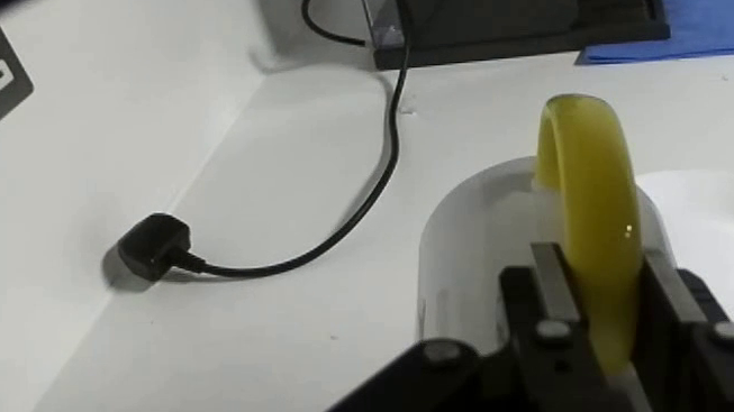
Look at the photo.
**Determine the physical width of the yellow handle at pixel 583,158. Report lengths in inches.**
Roughly 0.6 inches.

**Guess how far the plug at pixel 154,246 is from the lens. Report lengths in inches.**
Roughly 23.0 inches.

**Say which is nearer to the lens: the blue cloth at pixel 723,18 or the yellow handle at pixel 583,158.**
The yellow handle.

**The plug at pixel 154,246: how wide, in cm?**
Roughly 5.3 centimeters.

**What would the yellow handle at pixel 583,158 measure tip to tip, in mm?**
Roughly 56 millimeters.

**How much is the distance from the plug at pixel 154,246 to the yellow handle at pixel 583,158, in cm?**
Roughly 49.5 centimeters.

